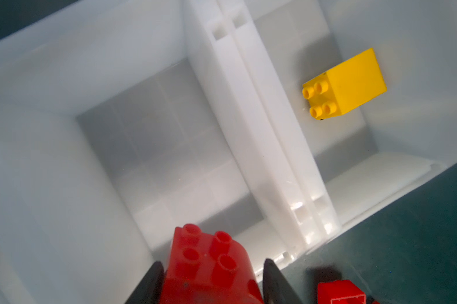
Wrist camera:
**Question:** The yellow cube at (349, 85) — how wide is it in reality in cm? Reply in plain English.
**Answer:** Somewhere near 3.1 cm.

